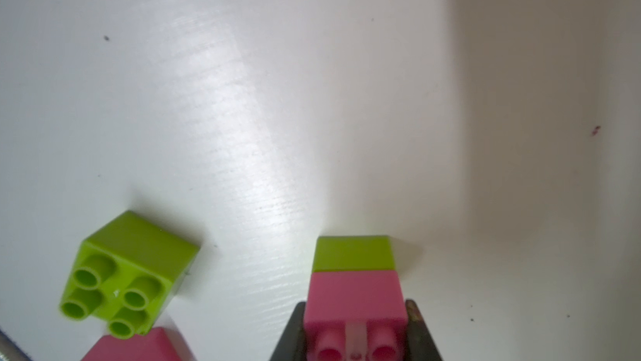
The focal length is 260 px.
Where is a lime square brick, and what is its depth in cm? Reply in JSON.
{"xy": [351, 254], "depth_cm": 10.2}
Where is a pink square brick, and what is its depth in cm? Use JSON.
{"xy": [353, 293], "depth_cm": 8.3}
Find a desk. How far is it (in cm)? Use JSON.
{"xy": [257, 105], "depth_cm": 9.3}
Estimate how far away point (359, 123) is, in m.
0.098
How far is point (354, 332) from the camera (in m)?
0.076
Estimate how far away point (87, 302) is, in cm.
9.8
